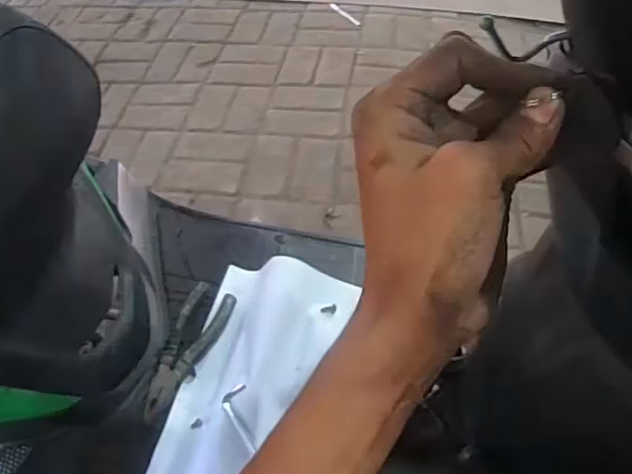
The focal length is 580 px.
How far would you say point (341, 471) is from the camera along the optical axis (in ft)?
0.843

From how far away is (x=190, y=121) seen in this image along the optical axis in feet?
4.994

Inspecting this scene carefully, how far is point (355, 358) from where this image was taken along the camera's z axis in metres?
0.232

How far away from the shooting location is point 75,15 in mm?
1899

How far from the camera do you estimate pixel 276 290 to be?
65.0cm

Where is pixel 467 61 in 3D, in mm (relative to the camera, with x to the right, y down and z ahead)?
(61, -73, 224)

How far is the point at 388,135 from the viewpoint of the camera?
22.3 centimetres

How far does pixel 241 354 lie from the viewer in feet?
2.045

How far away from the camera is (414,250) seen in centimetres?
20.8

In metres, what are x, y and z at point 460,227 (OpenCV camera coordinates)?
(0.051, -0.003, 0.199)

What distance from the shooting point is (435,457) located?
22.69 inches
